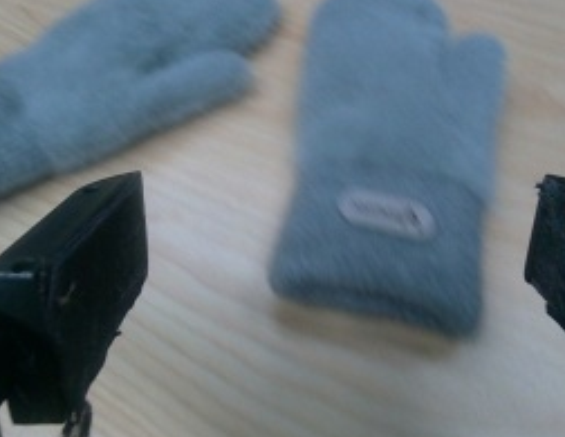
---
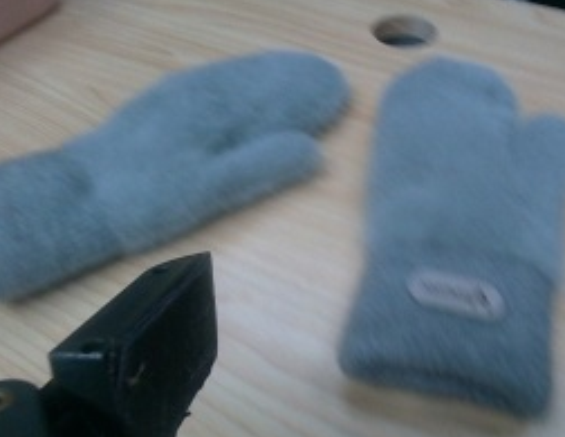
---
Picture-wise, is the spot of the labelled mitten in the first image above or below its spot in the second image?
above
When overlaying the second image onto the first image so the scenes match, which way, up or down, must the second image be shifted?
up
